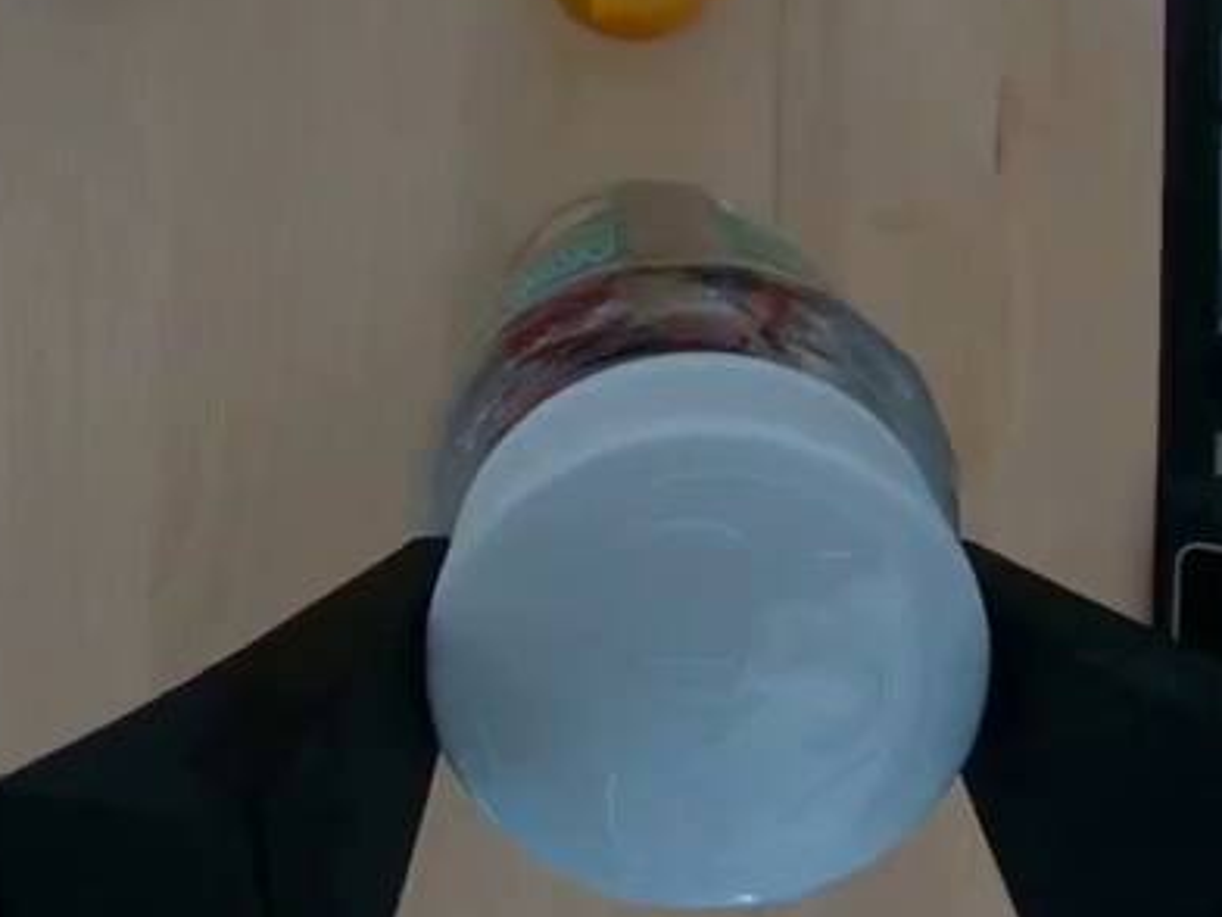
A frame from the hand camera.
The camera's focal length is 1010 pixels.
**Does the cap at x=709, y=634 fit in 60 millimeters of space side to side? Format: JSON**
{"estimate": true}

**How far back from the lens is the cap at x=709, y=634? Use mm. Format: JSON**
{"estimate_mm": 87}

